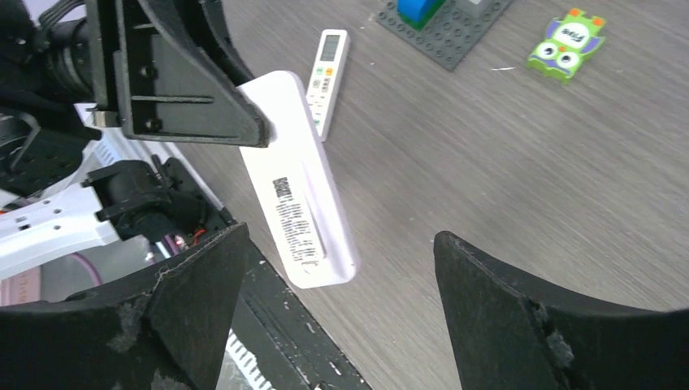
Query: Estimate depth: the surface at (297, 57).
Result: about 19.8 in
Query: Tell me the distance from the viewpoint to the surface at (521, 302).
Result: about 3.0 in
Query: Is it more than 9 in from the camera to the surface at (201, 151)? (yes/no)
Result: yes
